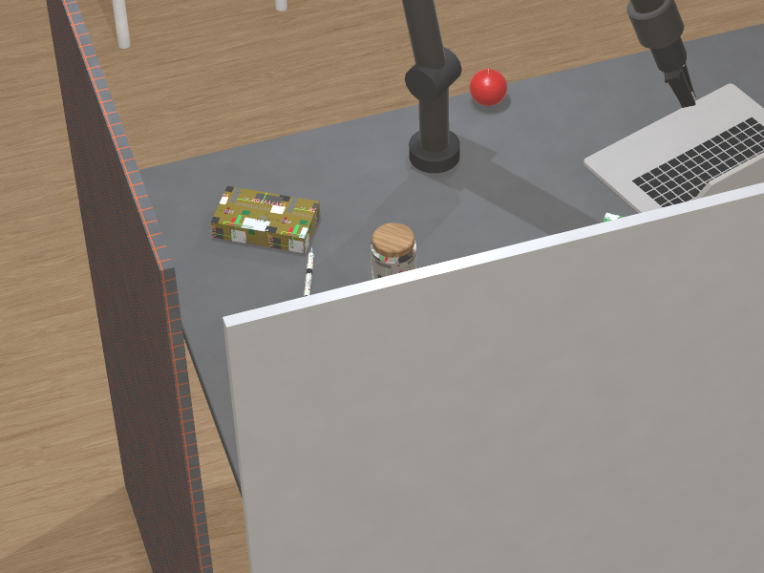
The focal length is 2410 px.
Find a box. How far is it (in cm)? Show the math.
Position in the image: (265, 219)
Opposite edges: (216, 211), (315, 228)
Apparent size = sqrt((315 - 216)**2 + (228 - 211)**2) = 100 px
Actual size ~ 16.7 cm
Distance = focal length * actual size / apparent size = 2410 * 16.7 / 100 = 402.5 cm
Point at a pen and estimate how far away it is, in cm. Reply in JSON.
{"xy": [308, 273], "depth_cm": 387.7}
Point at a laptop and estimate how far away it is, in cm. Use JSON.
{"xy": [688, 153], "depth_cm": 404.5}
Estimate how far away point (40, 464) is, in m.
4.683
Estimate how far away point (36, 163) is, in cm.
528.3
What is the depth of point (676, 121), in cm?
410.2
